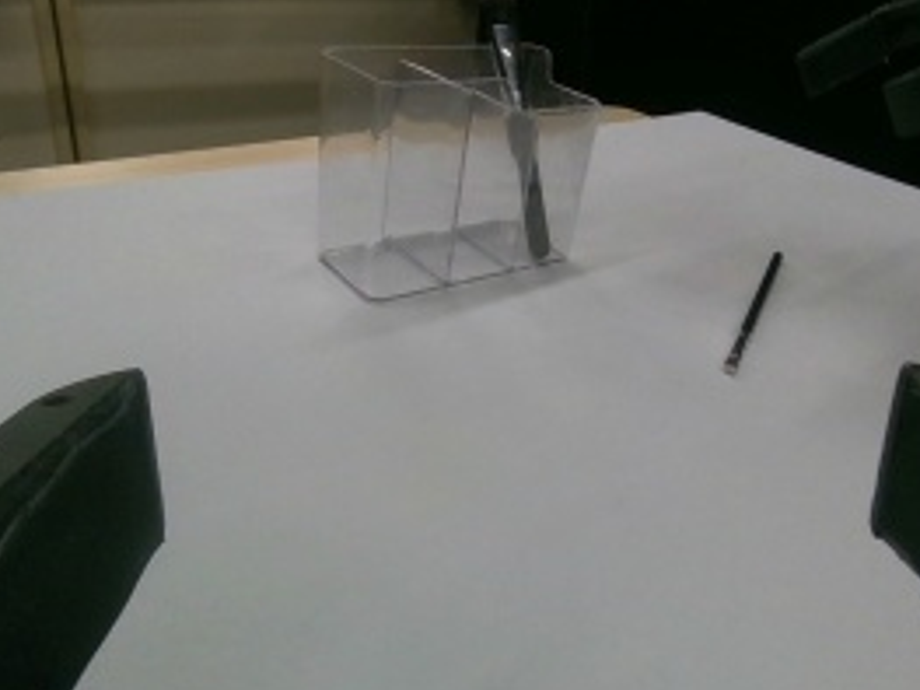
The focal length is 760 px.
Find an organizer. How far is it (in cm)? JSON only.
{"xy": [453, 166], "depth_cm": 33.5}
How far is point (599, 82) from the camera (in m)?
1.285
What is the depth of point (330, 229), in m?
0.367
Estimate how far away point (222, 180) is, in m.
0.460
